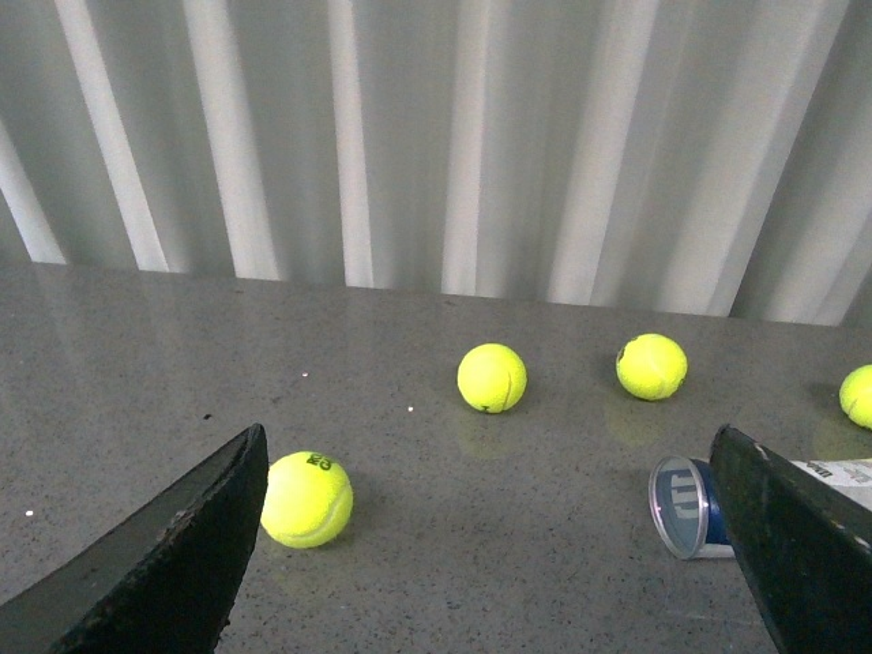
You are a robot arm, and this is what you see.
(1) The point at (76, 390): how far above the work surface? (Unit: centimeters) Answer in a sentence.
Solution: It's 0.0 centimetres up.
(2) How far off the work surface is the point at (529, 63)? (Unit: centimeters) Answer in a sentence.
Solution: It's 29.1 centimetres up.
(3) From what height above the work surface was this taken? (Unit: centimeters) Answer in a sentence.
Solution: The camera is at 34.3 centimetres.
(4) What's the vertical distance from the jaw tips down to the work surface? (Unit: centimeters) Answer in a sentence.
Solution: The tips are 27.2 centimetres up.
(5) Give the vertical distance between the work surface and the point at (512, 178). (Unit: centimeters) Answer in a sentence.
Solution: Its height is 16.2 centimetres.
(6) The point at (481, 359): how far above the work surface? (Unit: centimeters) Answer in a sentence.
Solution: It's 5.4 centimetres up.
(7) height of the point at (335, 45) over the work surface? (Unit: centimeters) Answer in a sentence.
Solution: Its height is 29.6 centimetres.
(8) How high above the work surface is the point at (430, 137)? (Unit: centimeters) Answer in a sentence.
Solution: Its height is 20.2 centimetres.
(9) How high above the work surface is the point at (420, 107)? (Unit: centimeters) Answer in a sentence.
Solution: It's 23.6 centimetres up.
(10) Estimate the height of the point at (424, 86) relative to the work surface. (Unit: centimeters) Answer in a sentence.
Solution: Its height is 25.9 centimetres.
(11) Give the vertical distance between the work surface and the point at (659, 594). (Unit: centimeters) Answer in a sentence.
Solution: It's 0.0 centimetres up.
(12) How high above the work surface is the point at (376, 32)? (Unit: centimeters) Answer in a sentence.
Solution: It's 31.1 centimetres up.
